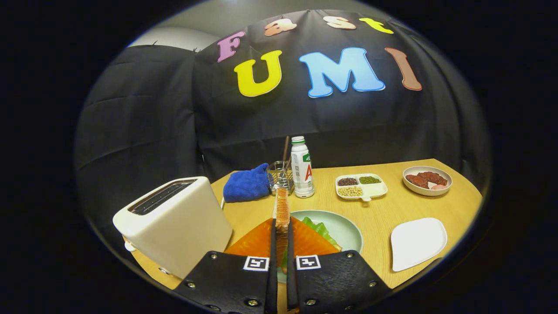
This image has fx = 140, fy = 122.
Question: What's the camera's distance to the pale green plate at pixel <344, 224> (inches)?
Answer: 9.3 in.

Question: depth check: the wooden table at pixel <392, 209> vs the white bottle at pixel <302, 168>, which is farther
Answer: The white bottle.

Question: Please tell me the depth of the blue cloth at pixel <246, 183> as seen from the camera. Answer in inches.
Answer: 18.0 in.

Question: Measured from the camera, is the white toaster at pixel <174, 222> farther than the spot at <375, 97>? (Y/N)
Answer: N.

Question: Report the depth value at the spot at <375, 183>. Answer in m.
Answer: 0.380 m.

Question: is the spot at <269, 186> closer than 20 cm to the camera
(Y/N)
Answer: N.

